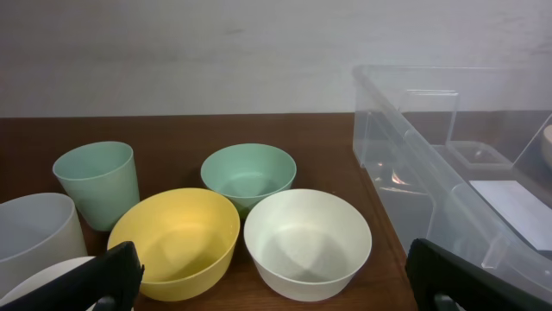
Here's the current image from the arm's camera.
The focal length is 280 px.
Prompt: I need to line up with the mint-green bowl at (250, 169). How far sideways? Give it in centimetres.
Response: 3.9 cm to the left

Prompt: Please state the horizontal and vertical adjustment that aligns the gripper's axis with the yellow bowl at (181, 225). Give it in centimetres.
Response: 10.9 cm to the left, then 14.1 cm down

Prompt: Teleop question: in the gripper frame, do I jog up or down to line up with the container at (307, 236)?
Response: down

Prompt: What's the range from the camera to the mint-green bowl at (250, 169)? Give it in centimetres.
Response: 41.6 cm

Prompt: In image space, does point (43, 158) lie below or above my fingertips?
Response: above

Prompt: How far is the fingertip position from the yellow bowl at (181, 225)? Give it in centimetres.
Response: 25.5 cm

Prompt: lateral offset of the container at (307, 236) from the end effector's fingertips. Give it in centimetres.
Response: 3.5 cm to the right

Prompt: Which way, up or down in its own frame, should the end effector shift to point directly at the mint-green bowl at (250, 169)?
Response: down

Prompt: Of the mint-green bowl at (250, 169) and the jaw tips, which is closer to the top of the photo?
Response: the mint-green bowl at (250, 169)

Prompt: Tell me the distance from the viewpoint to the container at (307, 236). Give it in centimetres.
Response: 31.7 cm

